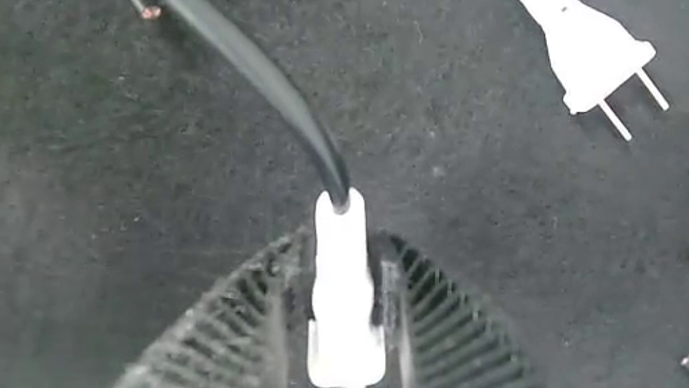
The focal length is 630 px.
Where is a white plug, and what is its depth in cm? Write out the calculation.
Pixel: (345, 347)
Edges: (312, 290), (373, 290)
Size in pixels = 373 − 312 = 61 px
True size ≈ 1.1 cm
Depth = focal length × true size ÷ size in pixels = 630 × 1.1 ÷ 61 = 11.4 cm
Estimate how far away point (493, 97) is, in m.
0.17
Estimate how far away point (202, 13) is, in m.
0.10
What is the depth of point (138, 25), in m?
0.17
